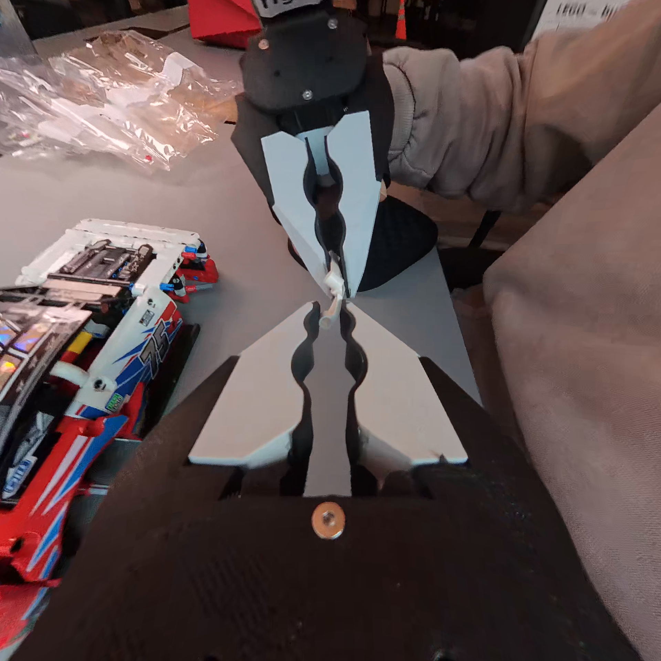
1. Depth reading at the point at (x=430, y=82)?
In camera coordinates, the point at (x=430, y=82) has a depth of 241 millimetres.
2. Has the point at (x=366, y=182) got more than 80 millimetres of space between it and the camera? Write 1 for yes and 0 for no.
1
3. Which one's nearer, the point at (x=580, y=169) or the point at (x=450, y=242)?
Of the point at (x=450, y=242) and the point at (x=580, y=169), the one nearer the lens is the point at (x=580, y=169).
4. Please tell me the depth of the point at (x=243, y=270) as seen from the camera.
The z-distance from the camera to the point at (x=243, y=270) is 291 millimetres.
5. Find the depth of the point at (x=310, y=634).
Along the camera's viewing axis, the point at (x=310, y=634) is 38 millimetres out.
